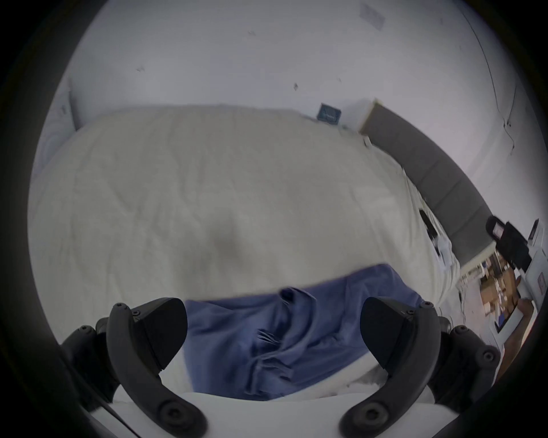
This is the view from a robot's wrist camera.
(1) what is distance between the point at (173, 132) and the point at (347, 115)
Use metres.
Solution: 1.189 meters
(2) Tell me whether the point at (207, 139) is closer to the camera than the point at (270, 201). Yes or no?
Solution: no
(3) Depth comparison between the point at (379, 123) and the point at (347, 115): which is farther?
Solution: the point at (347, 115)
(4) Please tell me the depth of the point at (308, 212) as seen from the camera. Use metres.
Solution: 0.373 meters
